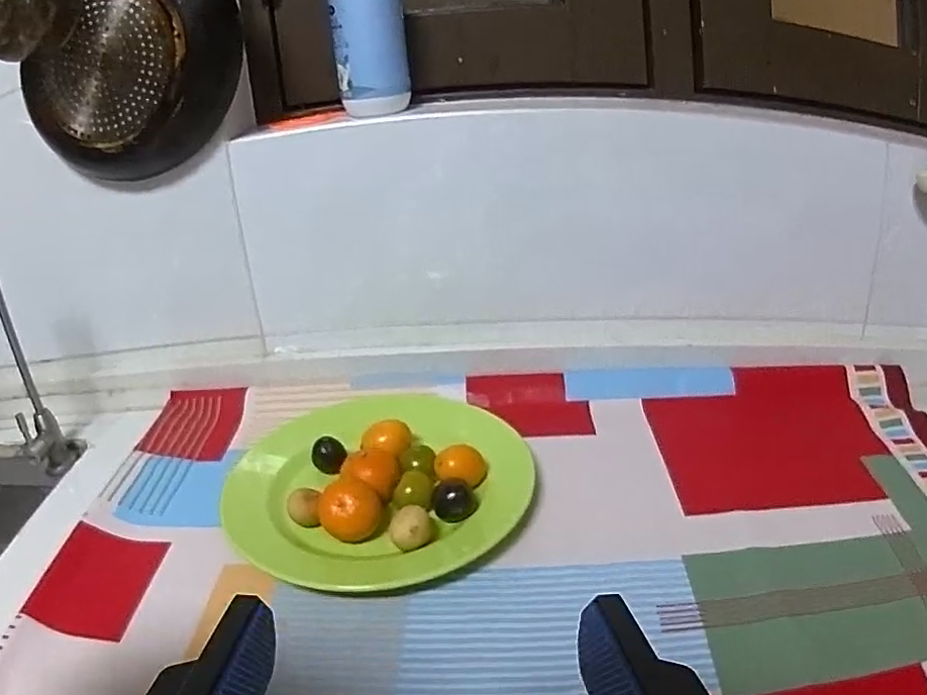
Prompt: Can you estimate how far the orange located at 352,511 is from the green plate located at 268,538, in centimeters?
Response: Roughly 6.1 cm.

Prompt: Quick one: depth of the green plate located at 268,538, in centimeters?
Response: Its depth is about 39.0 cm.

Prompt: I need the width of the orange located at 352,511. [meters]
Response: Close to 0.042 m.

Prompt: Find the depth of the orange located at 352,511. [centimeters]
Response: About 38.0 cm.

